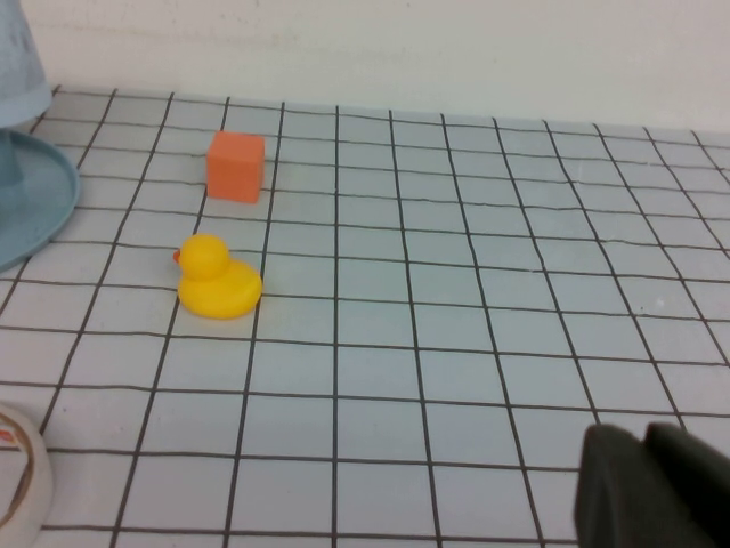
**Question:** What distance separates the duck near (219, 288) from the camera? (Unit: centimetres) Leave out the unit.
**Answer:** 38.5

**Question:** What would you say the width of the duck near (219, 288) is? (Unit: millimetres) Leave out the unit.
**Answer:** 51

